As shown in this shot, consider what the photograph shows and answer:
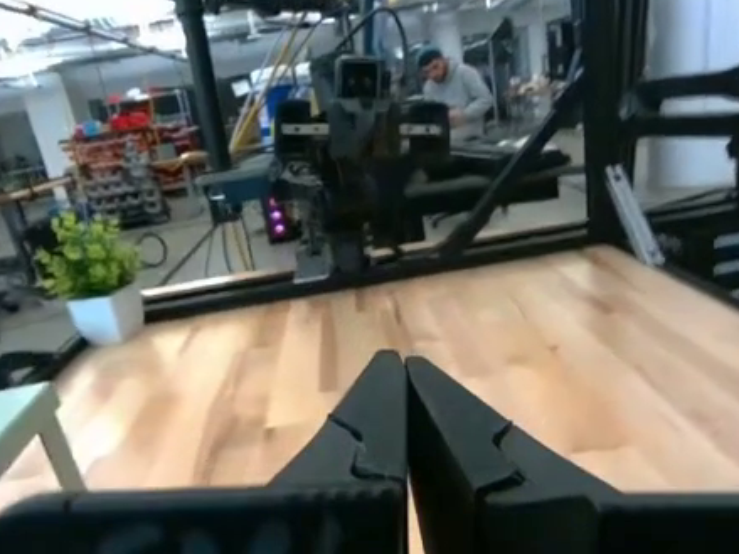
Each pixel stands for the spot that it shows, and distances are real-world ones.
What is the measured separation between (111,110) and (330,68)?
4.308 metres

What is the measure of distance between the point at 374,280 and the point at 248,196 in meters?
0.591

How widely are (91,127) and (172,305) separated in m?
4.213

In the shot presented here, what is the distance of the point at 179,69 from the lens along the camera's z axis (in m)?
4.291

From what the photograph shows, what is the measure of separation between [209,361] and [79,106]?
4429mm

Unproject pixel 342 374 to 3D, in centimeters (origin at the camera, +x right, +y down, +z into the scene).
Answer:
(-2.2, 7.8, 43.4)

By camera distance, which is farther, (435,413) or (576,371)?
(576,371)

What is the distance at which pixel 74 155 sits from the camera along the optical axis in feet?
13.629

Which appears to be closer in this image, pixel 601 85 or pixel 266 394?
pixel 266 394

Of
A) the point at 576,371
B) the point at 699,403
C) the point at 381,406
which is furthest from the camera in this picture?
the point at 576,371

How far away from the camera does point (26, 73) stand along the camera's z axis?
4.049 meters

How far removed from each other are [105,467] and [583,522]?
405 millimetres

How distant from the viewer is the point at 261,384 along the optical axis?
43.8 centimetres

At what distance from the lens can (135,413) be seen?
42.9 cm

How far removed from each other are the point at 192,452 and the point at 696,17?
4.275 meters

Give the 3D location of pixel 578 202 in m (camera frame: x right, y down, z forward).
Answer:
(0.293, -0.104, 0.772)

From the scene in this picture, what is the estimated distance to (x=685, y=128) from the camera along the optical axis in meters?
0.866

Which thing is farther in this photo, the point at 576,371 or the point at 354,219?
the point at 354,219

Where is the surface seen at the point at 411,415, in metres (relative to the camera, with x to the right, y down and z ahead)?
(0.006, 0.021, 0.084)

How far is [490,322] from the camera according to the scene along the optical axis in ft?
1.544

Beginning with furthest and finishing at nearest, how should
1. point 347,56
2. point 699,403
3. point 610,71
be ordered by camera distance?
point 610,71
point 347,56
point 699,403

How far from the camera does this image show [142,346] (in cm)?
54.4

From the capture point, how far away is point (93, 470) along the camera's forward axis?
0.371 m
